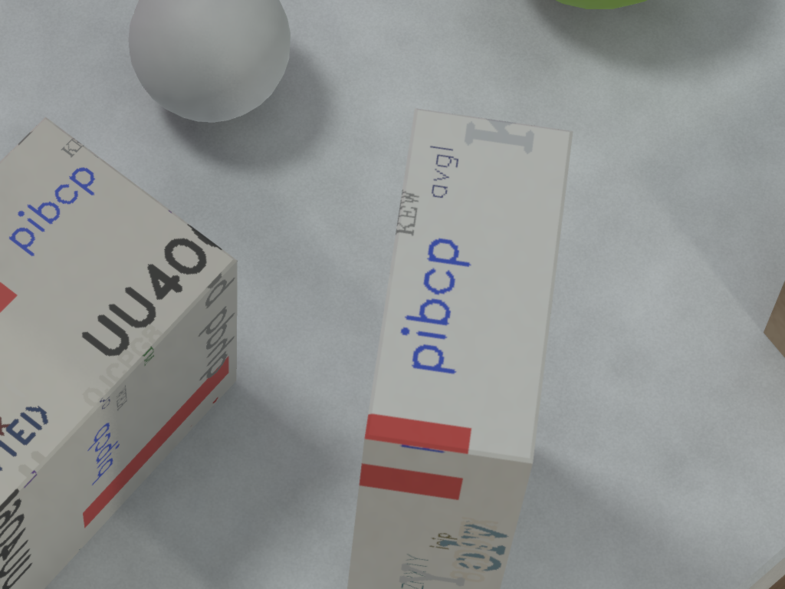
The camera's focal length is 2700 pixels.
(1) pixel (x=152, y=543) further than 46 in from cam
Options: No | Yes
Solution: No
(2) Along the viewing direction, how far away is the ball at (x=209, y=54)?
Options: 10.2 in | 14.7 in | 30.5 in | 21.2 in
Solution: 30.5 in
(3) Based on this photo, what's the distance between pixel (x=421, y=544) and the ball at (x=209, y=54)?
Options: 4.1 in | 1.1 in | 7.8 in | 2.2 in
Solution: 7.8 in
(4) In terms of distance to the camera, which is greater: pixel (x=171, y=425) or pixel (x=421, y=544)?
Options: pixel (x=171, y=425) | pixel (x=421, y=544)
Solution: pixel (x=171, y=425)
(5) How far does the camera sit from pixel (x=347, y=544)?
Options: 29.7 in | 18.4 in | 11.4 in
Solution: 29.7 in
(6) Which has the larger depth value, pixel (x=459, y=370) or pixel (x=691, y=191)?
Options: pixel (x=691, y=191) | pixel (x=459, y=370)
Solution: pixel (x=691, y=191)
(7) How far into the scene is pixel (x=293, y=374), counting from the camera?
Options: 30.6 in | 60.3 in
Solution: 30.6 in
